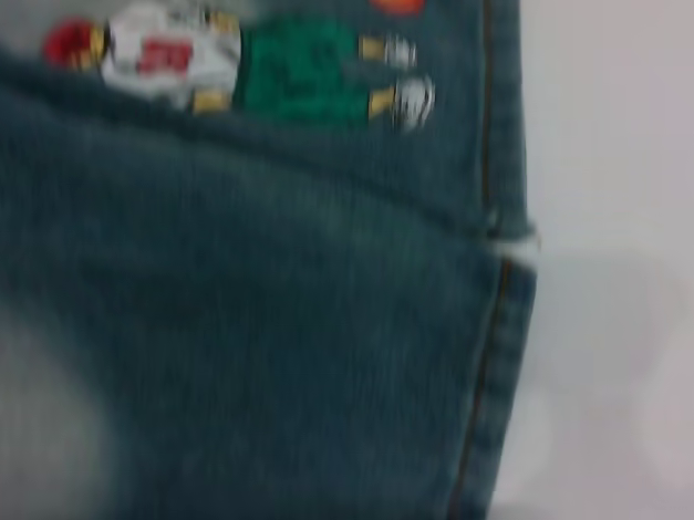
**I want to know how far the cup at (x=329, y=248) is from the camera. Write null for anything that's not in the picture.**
null

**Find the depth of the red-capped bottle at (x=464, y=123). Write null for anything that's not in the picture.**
null

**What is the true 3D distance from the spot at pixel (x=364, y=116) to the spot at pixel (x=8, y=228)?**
5.7 in

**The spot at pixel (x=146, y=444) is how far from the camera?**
8.9 in

